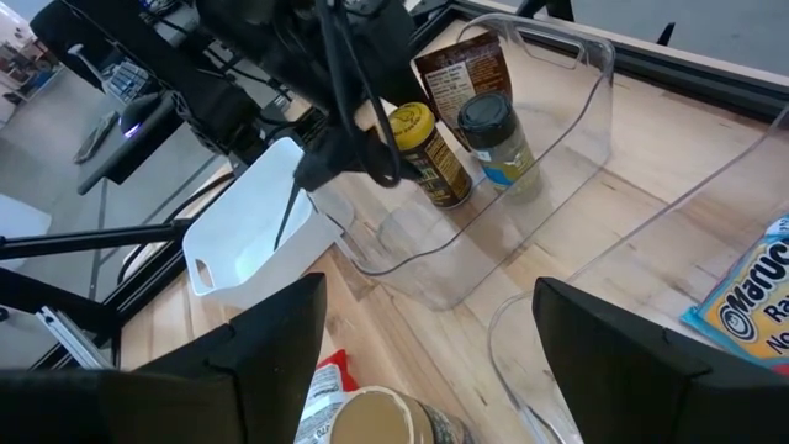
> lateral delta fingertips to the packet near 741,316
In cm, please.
right by 18.3 cm
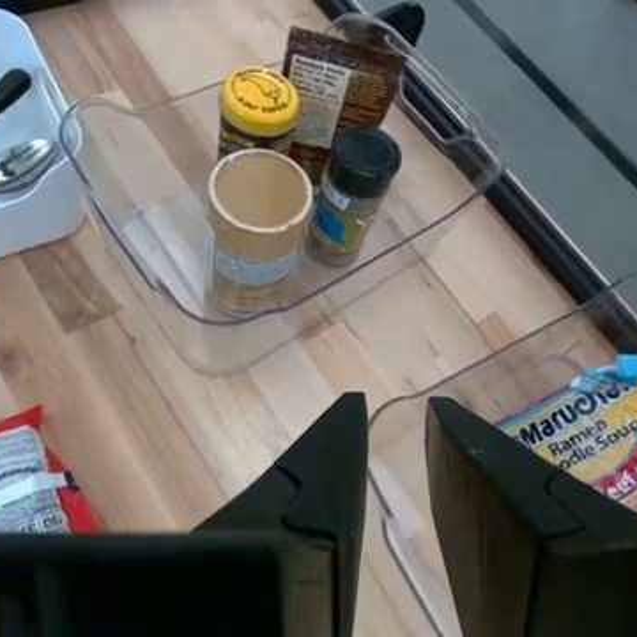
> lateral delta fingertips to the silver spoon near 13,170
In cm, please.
left by 23.3 cm
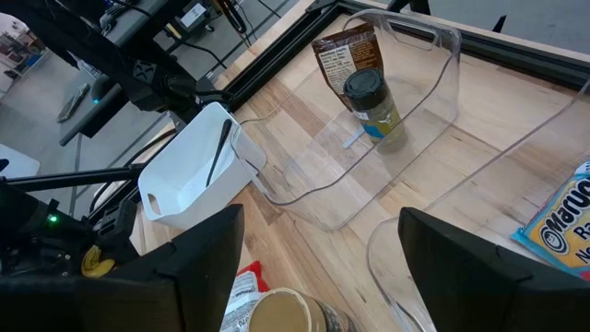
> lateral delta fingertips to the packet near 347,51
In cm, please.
right by 5.3 cm
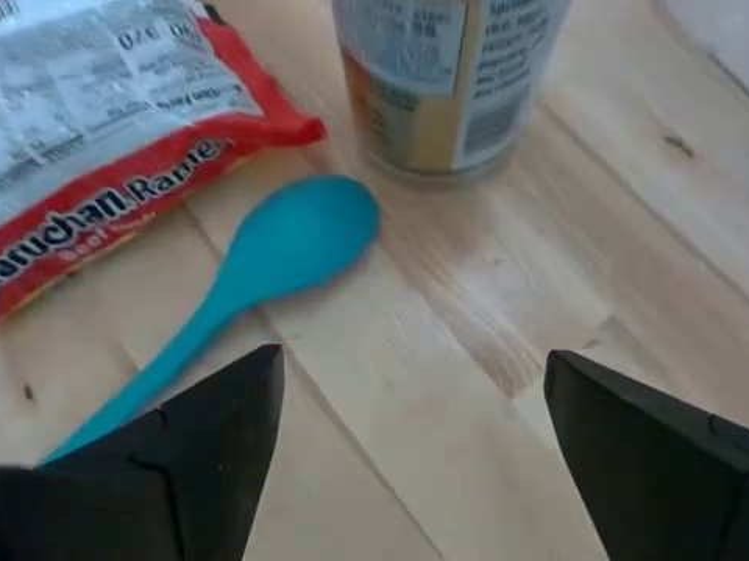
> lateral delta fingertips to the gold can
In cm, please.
right by 0.5 cm
